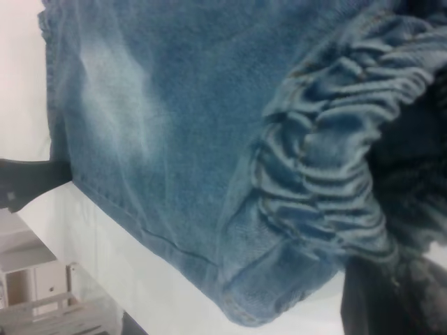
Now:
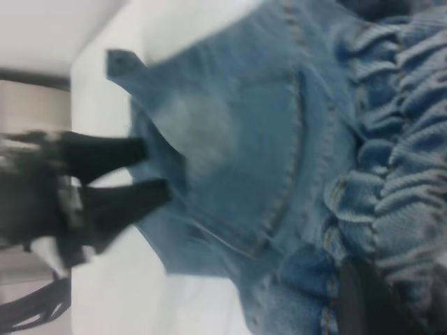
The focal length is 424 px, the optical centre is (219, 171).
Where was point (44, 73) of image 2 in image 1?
out of view
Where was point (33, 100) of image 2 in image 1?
out of view
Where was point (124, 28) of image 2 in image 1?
out of view
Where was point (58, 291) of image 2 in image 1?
out of view
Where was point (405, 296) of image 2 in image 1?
on the gripper
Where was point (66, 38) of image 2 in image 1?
out of view
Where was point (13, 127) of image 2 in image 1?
out of view
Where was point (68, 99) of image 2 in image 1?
out of view
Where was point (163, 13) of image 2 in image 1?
out of view
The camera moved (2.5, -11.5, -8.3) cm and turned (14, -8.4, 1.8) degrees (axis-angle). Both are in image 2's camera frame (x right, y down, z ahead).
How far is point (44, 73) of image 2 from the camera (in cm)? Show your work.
Match in image 1: out of view, so can't triangulate
Estimated depth ≈ 100.4 cm
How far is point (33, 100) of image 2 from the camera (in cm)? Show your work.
Match in image 1: out of view, so can't triangulate
Estimated depth ≈ 97.8 cm
